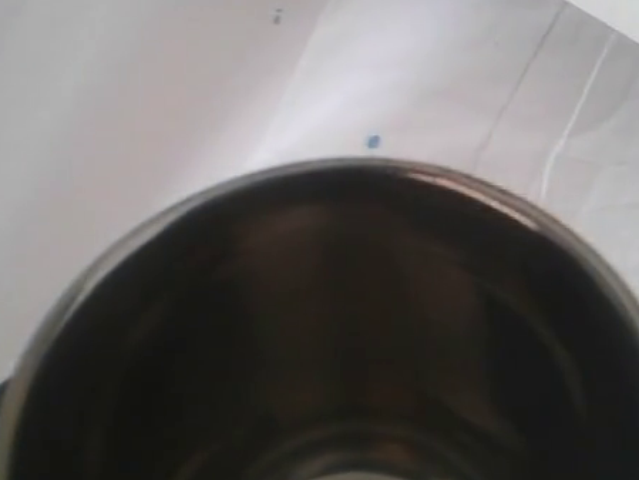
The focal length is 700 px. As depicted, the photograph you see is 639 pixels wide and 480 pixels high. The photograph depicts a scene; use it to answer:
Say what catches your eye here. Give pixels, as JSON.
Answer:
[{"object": "tipped steel cup", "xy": [346, 356]}]

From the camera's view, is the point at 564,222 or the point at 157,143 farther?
the point at 564,222

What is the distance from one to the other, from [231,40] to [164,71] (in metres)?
0.054

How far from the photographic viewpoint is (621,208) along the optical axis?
1.882ft

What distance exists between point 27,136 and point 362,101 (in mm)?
242

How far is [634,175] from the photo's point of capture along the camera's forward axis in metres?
0.571

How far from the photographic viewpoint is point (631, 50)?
554 millimetres

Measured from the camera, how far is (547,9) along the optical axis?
1.773ft

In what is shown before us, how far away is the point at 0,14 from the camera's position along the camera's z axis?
19.11 inches

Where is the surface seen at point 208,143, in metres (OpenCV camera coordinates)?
(-0.082, -0.072, 0.519)

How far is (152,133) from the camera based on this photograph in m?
0.512

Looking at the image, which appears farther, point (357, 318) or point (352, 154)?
point (352, 154)

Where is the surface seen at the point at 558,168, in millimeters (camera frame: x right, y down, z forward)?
(195, -58, 562)

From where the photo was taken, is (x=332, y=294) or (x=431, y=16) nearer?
(x=332, y=294)

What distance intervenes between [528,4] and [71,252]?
0.394 metres

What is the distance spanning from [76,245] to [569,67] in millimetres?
403

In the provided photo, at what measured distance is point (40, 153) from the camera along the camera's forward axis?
500 mm

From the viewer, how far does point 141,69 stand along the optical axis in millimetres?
505
